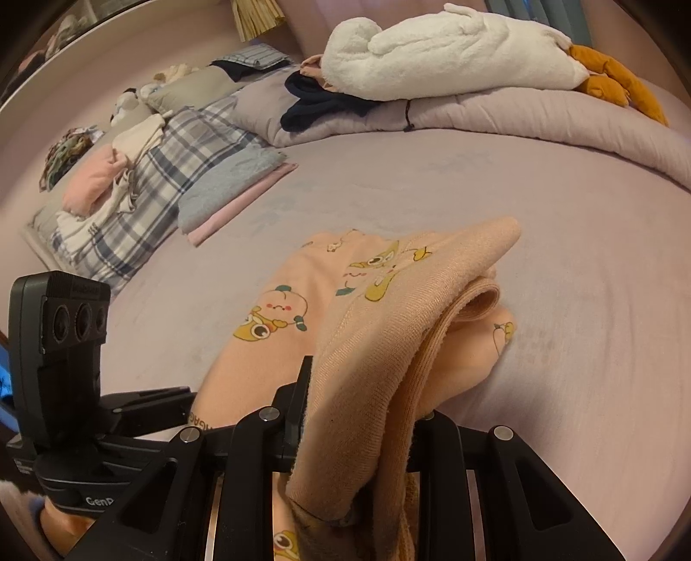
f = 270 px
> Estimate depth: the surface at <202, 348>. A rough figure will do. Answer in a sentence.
The camera is separated from the surface at <202, 348> by 9in.
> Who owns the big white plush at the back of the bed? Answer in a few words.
Can't tell from the photo.
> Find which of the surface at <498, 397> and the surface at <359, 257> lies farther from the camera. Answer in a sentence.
Ranking the surface at <498, 397> and the surface at <359, 257> by depth, the farther comes out as the surface at <359, 257>.
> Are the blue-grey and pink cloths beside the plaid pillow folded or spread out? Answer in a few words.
Folded and stacked.
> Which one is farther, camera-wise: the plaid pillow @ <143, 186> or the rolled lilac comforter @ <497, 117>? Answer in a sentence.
Of the two, the plaid pillow @ <143, 186> and the rolled lilac comforter @ <497, 117>, the farther is the plaid pillow.
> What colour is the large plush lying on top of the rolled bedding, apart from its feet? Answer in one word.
White
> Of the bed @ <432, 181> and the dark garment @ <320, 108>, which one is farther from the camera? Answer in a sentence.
In terms of distance to the camera, between the dark garment @ <320, 108> and the bed @ <432, 181> the larger belongs to the dark garment.
